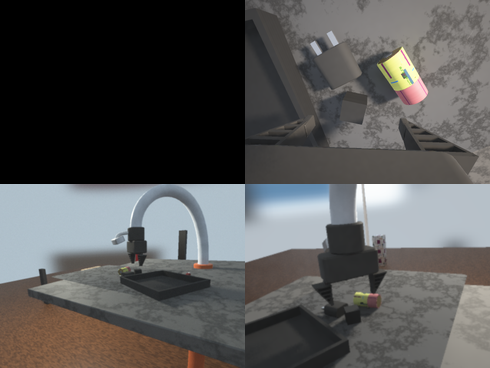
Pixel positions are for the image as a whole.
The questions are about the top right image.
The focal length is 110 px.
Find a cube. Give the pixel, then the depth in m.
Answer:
(353, 108), 0.132 m

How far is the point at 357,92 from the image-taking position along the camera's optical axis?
157 mm

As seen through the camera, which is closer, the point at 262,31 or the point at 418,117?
the point at 262,31

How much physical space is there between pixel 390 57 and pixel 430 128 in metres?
0.143

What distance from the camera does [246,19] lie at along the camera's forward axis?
4.07 inches

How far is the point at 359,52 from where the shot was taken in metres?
0.136

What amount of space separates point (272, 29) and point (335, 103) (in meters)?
0.110

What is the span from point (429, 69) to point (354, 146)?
0.567 feet

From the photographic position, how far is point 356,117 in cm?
13.7

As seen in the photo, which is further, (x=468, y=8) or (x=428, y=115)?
(x=428, y=115)

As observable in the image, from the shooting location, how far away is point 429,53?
0.136 m

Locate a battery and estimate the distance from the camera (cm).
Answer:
(403, 76), 11.4 cm

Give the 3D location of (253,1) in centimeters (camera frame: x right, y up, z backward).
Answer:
(-12.5, 9.8, -11.9)

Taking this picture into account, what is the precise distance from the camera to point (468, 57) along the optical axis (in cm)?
13.6

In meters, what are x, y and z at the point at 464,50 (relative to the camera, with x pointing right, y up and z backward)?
(0.119, 0.050, -0.134)

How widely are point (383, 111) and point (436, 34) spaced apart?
4.70 inches

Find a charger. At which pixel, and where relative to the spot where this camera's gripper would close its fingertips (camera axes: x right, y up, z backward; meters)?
(336, 62), offset (-0.023, 0.063, -0.002)

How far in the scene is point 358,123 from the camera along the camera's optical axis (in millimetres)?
140

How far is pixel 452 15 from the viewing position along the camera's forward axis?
0.395 feet
